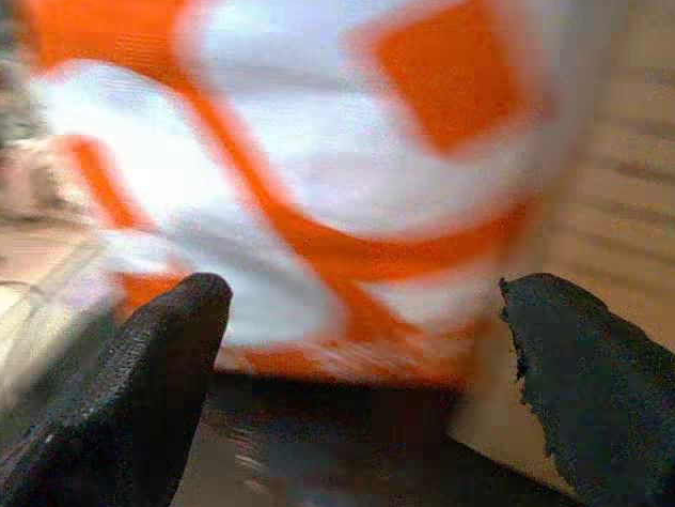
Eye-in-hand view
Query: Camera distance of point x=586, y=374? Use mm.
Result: 73 mm
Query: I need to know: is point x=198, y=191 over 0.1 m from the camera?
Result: yes
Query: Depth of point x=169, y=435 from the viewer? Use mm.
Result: 70 mm
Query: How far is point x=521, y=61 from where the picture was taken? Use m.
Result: 0.166 m
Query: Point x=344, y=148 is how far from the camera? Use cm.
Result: 19.1 cm
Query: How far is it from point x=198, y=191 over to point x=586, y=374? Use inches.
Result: 7.9 in
